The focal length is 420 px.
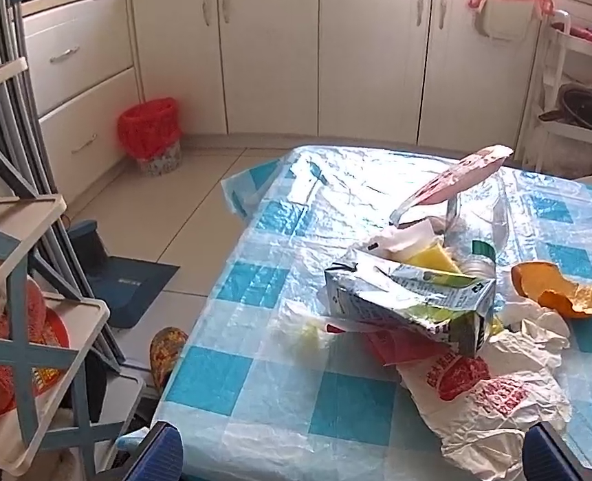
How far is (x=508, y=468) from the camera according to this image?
0.209 meters

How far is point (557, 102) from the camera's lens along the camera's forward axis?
1116 mm

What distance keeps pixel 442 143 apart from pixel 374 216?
1.117 meters

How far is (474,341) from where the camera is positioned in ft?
0.842

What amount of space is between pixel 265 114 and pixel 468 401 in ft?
4.816

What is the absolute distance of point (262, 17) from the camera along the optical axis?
134.5cm

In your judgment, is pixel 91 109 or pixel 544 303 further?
pixel 91 109

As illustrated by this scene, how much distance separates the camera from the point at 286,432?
0.262 m

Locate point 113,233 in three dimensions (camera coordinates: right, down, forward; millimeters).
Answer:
(-581, -37, 1262)

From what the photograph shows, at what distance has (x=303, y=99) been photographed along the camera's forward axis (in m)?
1.501

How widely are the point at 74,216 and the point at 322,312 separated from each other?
1279mm

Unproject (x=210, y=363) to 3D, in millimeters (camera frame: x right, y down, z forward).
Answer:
(-68, 93, 315)

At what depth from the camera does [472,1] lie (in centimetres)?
108.5

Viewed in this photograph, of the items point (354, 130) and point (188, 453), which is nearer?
point (188, 453)

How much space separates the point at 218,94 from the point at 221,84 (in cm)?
4.1

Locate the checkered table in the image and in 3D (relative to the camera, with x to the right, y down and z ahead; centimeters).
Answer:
[367, 411], at (4.8, 11.8, 27.4)

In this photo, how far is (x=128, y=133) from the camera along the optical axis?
1.455 meters
